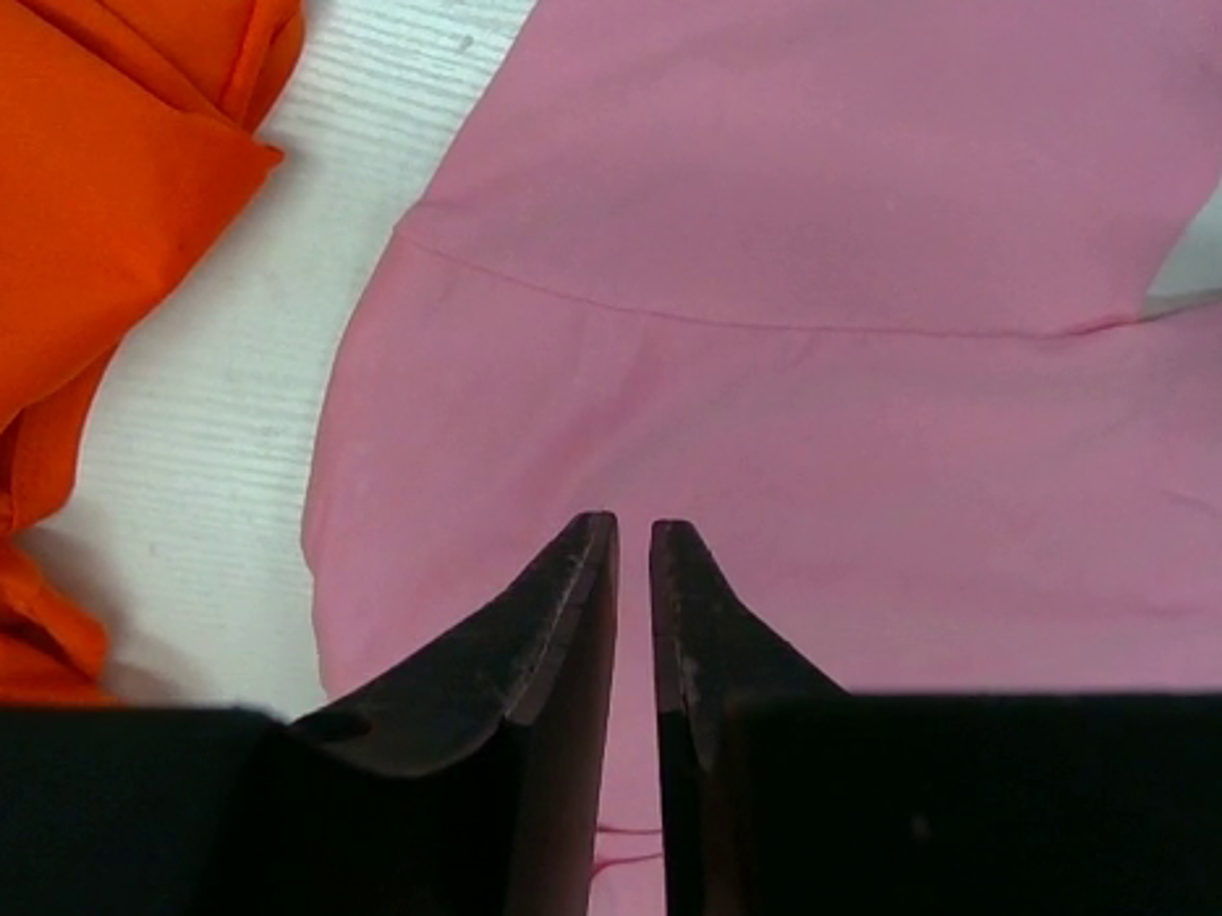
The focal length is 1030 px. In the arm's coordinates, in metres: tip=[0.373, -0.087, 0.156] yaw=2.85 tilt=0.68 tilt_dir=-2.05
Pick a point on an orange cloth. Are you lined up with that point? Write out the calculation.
Orange cloth: pixel (64, 82)
Where the gripper would land if lowered vertically: (579, 376)
Gap right in the image ≈ -0.109 m
Gap up in the image ≈ 0.072 m
Image right, in the arm's axes = (cos(yaw), sin(yaw)) = (cos(2.85), sin(2.85)) = (-0.958, 0.287)
Image up, in the arm's axes = (-sin(yaw), cos(yaw)) = (-0.287, -0.958)
Move = gap right × image right + gap up × image up = -0.109 × (-0.958, 0.287) + 0.072 × (-0.287, -0.958) = (0.084, -0.100) m
Target = tip + move = (0.373, -0.087) + (0.084, -0.100) = (0.457, -0.187) m
Length of the move = √(0.084² + (-0.100)²) = 0.131 m
Lined up (within 0.02 m)? 0.131 ≥ 0.02, so no
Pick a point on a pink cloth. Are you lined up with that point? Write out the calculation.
Pink cloth: pixel (859, 116)
Where the gripper would land if lowered vertically: (579, 376)
Gap right in the image ≈ 0.075 m
Gap up in the image ≈ 0.070 m
Image right, in the arm's axes = (cos(yaw), sin(yaw)) = (cos(2.85), sin(2.85)) = (-0.958, 0.287)
Image up, in the arm's axes = (-sin(yaw), cos(yaw)) = (-0.287, -0.958)
Move = gap right × image right + gap up × image up = 0.075 × (-0.958, 0.287) + 0.070 × (-0.287, -0.958) = (-0.092, -0.046) m
Target = tip + move = (0.373, -0.087) + (-0.092, -0.046) = (0.281, -0.133) m
Length of the move = √((-0.092)² + (-0.046)²) = 0.103 m
Lined up (within 0.02 m)? 0.103 ≥ 0.02, so no
